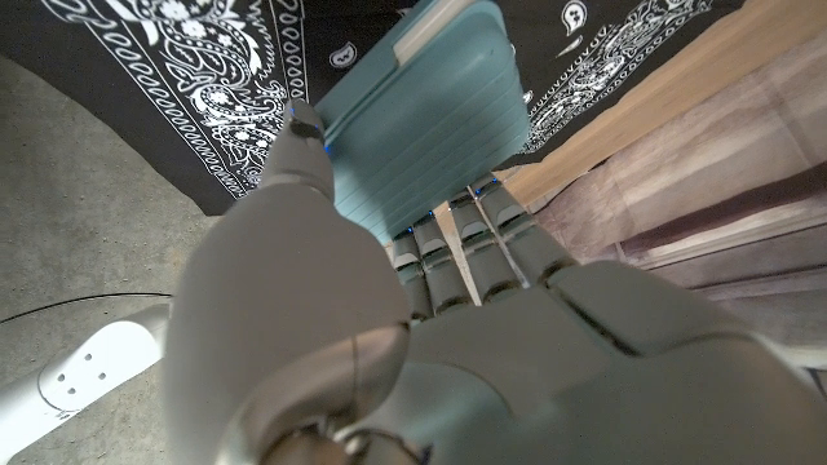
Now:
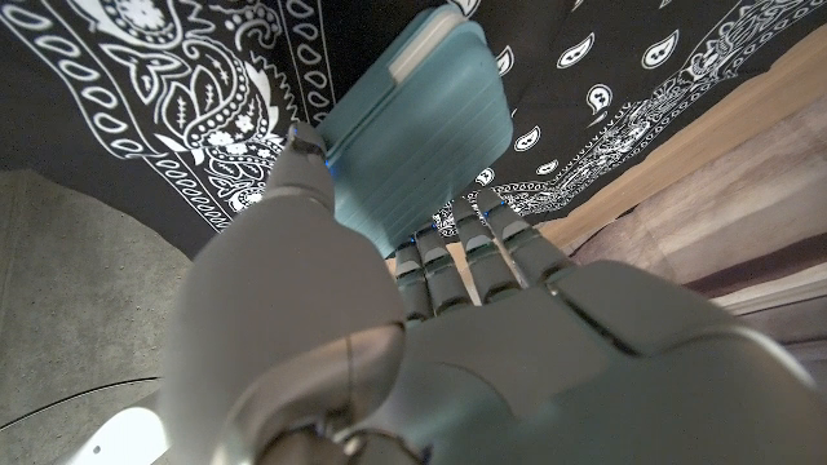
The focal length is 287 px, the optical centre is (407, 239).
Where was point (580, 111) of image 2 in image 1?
[555, 30]
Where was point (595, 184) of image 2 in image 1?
[569, 125]
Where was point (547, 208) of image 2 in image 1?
[522, 149]
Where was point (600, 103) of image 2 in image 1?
[574, 23]
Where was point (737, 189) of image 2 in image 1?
[699, 142]
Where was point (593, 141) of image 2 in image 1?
[568, 72]
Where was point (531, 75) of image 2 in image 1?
out of view
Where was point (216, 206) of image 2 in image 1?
[177, 99]
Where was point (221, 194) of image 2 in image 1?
[181, 84]
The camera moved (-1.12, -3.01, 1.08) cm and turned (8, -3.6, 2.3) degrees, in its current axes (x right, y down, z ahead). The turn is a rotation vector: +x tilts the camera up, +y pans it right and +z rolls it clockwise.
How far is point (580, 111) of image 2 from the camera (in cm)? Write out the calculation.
In image 1: (555, 30)
Lens distortion: small, but non-square pixels can throw off triangulation
Estimated depth ≈ 23.5 cm
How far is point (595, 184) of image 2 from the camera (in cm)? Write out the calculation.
In image 1: (569, 125)
Lens distortion: small, but non-square pixels can throw off triangulation
Estimated depth ≈ 40.8 cm
